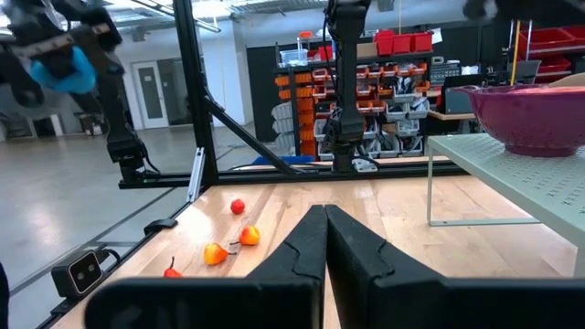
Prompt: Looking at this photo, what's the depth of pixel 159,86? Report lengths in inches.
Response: Depth: 200.7 in.

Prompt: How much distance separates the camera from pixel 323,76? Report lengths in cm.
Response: Close to 275.0 cm.

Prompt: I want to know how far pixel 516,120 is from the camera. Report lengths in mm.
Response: Looks like 306 mm.

